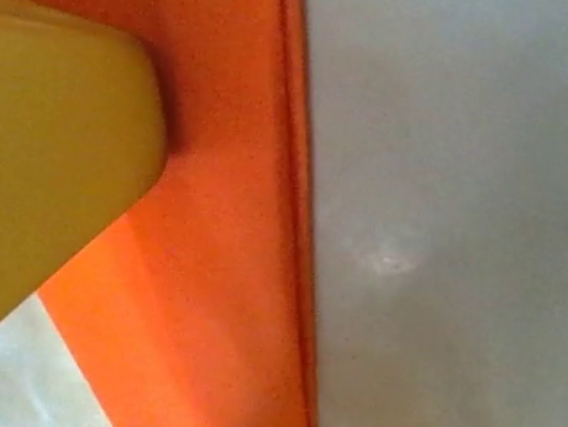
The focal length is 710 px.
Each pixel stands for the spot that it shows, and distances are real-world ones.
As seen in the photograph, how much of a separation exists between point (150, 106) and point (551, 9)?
0.133 feet

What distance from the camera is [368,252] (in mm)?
67

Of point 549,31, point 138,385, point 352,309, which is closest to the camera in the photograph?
point 549,31

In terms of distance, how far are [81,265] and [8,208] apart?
0.041 m

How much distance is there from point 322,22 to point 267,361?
0.127 feet

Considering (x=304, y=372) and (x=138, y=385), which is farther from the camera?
(x=138, y=385)

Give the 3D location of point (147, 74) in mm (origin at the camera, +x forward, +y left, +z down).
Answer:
(73, 14, -15)

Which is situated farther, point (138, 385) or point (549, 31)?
point (138, 385)

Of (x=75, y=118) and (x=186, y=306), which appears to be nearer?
(x=75, y=118)

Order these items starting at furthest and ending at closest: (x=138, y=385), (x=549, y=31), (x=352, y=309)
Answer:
(x=138, y=385), (x=352, y=309), (x=549, y=31)

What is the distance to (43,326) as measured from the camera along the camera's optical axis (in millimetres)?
119

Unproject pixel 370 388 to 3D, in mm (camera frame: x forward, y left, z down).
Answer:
(72, -9, 18)

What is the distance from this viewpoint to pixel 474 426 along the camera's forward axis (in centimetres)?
6.5

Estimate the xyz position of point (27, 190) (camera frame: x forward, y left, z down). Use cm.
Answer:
(6.3, 2.4, -0.2)

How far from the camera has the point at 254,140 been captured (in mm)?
71

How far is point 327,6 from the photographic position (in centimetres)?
6.2

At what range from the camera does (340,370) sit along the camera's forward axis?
7.4 centimetres

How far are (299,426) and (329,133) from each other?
1.38 inches

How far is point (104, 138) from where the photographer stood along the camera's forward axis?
0.070 m

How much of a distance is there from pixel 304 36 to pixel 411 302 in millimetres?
26

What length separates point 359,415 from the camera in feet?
0.244

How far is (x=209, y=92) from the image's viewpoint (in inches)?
2.87
